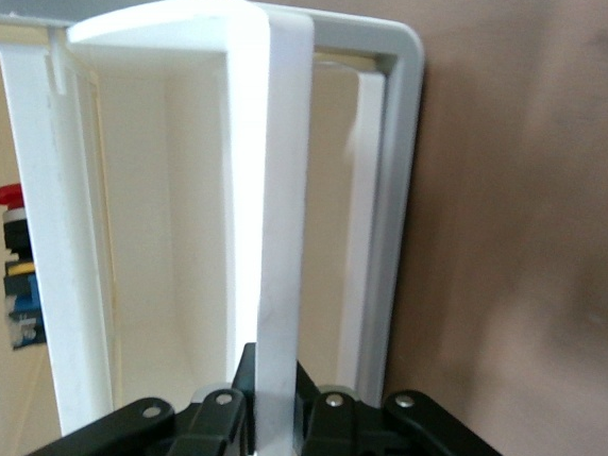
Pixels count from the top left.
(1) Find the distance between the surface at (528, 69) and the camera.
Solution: 14.0cm
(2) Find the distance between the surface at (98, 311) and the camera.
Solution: 16.7cm
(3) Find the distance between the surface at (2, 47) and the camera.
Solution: 12.7cm
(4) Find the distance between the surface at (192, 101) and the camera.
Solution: 24.7cm
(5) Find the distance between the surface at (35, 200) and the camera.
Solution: 14.1cm
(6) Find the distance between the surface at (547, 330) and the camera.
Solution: 13.9cm
